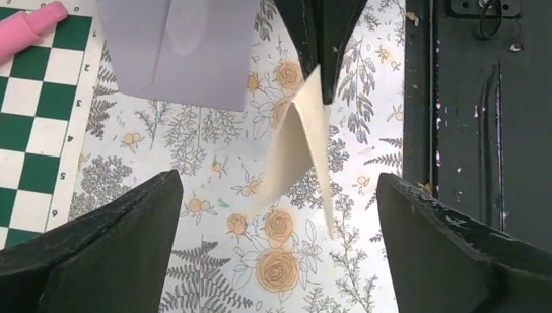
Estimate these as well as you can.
- How far is the spot at pixel (428, 40) beyond the spot at pixel (425, 209) as seen from the camera?
- Around 33.8 centimetres, I think.
- Determine the distance from the spot at pixel (549, 211) to the spot at pixel (69, 290).
- Roughly 43.9 centimetres in a straight line.
- Quick check: how far is the spot at pixel (369, 297) from the spot at pixel (439, 49)?
- I get 24.9 centimetres.
